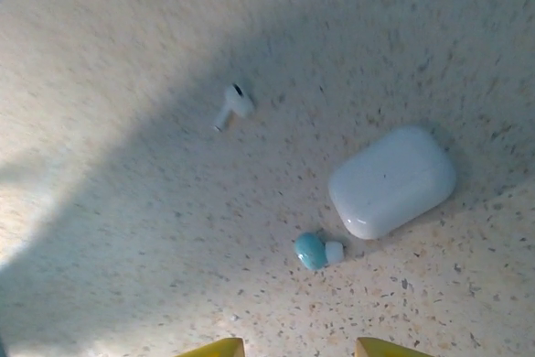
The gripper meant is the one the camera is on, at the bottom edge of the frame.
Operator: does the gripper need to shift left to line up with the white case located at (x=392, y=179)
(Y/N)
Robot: N
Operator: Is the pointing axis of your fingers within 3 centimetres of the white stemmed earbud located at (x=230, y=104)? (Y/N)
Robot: N
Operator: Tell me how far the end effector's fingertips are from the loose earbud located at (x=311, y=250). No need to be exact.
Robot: 10 centimetres
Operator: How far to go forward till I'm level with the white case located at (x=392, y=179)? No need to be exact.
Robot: 10 centimetres
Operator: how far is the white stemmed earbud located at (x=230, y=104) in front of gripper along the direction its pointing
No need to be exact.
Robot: 17 centimetres
